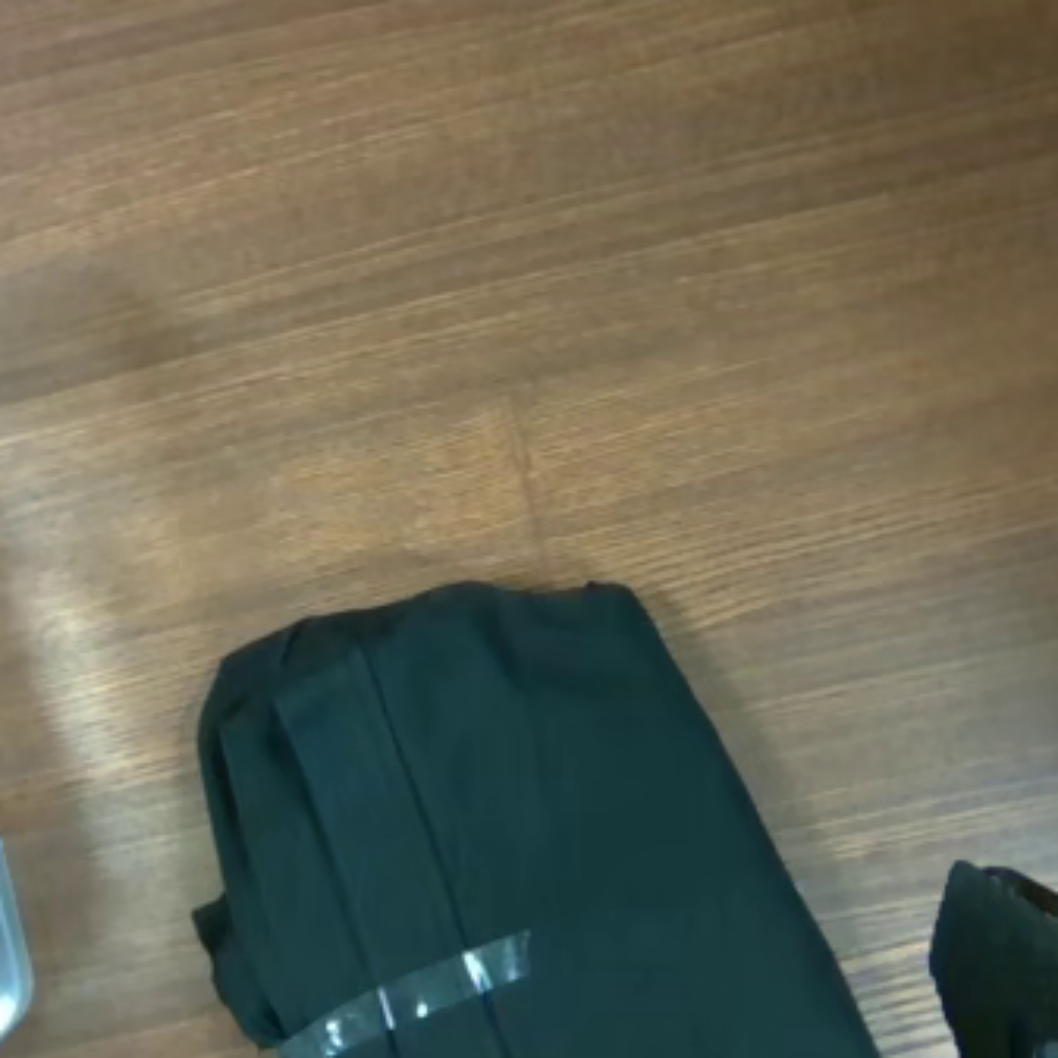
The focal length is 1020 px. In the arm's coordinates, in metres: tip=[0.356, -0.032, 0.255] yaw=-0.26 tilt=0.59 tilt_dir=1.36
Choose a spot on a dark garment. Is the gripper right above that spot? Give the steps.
Dark garment: at (475, 789)
Where the gripper would land: (499, 765)
Error right in the image ≈ -0.007 m
Error up in the image ≈ -0.008 m
Image right, in the arm's axes = (cos(yaw), sin(yaw)) = (cos(-0.26), sin(-0.26)) = (0.966, -0.257)
Image up, in the arm's axes = (-sin(yaw), cos(yaw)) = (0.257, 0.966)
Move = error right × image right + error up × image up = -0.007 × (0.966, -0.257) + (-0.008) × (0.257, 0.966) = (-0.009, -0.006) m
Goal = tip + move = (0.356, -0.032) + (-0.009, -0.006) = (0.347, -0.038) m
Length of the move = √((-0.009)² + (-0.006)²) = 0.011 m
Lined up (within 0.02 m)? 0.011 < 0.02, so yes
